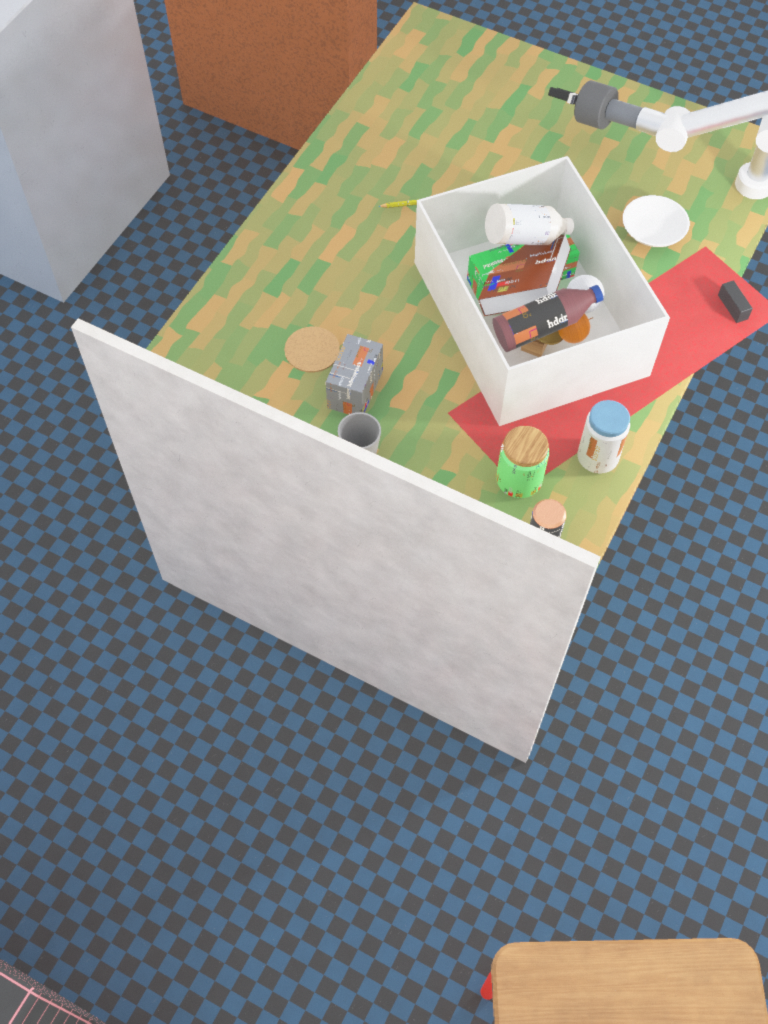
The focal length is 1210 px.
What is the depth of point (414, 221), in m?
2.376
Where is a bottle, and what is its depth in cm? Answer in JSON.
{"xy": [525, 224], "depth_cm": 213.7}
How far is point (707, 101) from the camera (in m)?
3.578
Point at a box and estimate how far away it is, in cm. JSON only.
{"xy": [354, 375], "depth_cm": 209.8}
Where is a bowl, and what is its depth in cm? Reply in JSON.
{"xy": [656, 221], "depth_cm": 237.3}
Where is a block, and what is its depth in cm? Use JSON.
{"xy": [735, 301], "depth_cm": 223.8}
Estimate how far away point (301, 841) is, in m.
2.527
